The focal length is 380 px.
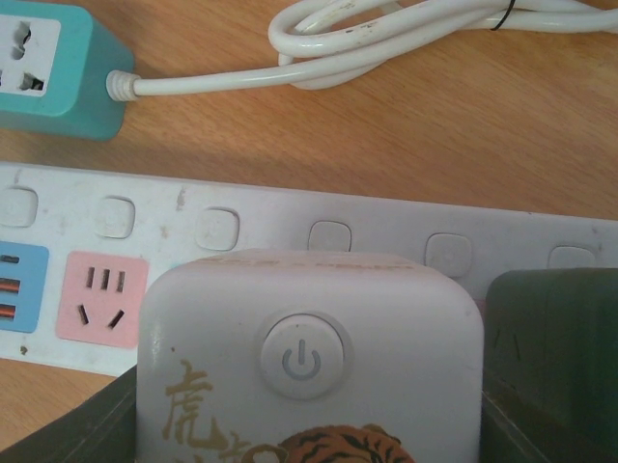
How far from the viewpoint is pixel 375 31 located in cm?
13.4

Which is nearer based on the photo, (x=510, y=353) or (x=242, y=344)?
(x=242, y=344)

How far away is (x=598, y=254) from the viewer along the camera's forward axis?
132 mm

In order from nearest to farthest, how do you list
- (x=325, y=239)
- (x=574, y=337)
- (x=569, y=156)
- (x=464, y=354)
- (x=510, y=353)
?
1. (x=464, y=354)
2. (x=574, y=337)
3. (x=510, y=353)
4. (x=325, y=239)
5. (x=569, y=156)

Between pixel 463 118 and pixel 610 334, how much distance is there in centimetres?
11.6

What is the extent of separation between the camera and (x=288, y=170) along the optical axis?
172 mm

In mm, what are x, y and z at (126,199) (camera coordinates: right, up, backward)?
(-69, 12, -147)

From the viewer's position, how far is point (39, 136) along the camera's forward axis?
0.611 ft

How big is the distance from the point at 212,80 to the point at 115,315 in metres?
0.103

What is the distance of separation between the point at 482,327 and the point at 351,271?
2.3 centimetres

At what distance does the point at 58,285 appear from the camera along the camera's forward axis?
0.146 m

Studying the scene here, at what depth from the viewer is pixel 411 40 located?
0.144 m

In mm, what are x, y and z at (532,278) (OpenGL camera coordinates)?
(64, -14, -106)

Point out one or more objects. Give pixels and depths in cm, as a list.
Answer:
- white adapter plug (309, 366): 5.7 cm

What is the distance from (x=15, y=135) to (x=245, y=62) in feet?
0.397

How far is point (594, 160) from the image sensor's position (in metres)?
0.159

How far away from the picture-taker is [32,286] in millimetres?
147

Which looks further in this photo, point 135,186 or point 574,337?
point 135,186
